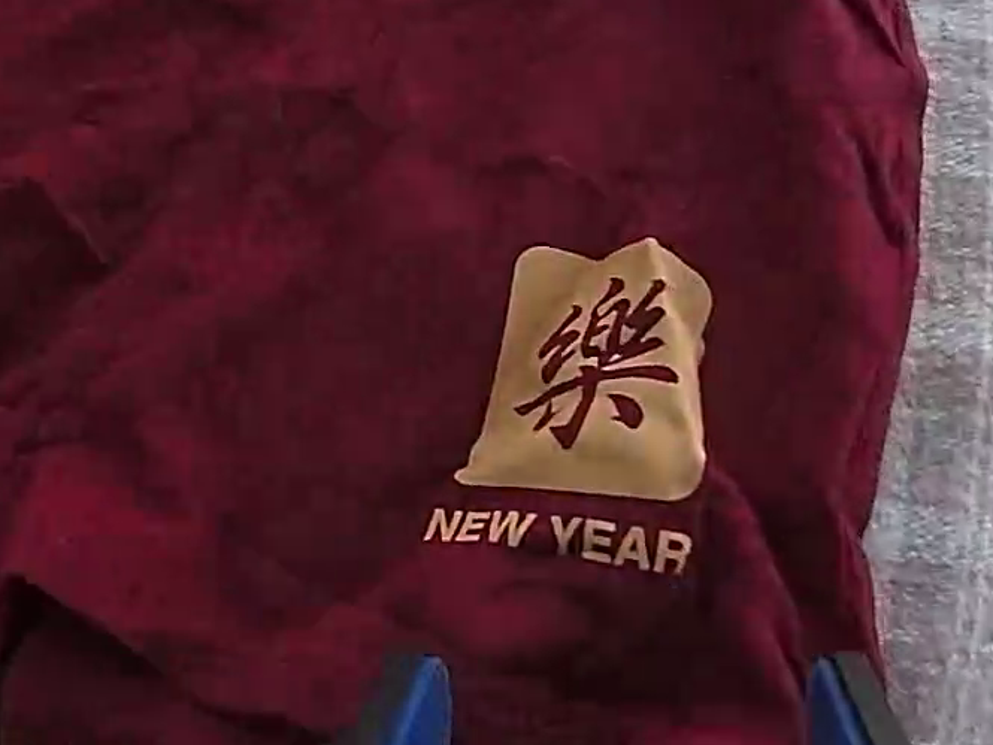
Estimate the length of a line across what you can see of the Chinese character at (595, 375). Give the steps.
Actual size: about 2.6 cm
Endpoints: (549, 430), (658, 303)
Size in pixels = sqrt((658 - 549)^2 + (430 - 303)^2) = 167 px
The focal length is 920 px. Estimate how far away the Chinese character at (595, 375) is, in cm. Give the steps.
Depth = focal length * actual size / size in pixels = 920 * 2.6 / 167 = 14.3 cm
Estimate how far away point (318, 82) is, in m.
0.170
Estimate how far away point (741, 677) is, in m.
0.124
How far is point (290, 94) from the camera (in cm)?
17.0
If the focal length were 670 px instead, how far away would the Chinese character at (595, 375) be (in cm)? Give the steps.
Depth = focal length * actual size / size in pixels = 670 * 2.6 / 167 = 10.4 cm
